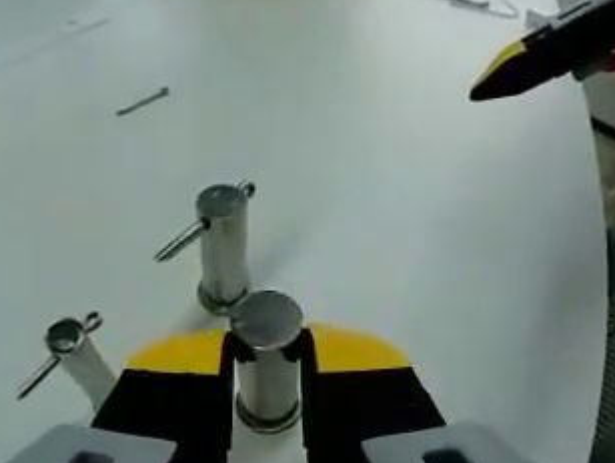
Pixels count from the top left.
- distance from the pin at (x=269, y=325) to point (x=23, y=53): 45.1 cm
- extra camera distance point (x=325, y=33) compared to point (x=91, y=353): 33.6 cm
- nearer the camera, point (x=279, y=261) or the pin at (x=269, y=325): the pin at (x=269, y=325)
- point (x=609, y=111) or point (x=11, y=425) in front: point (x=11, y=425)
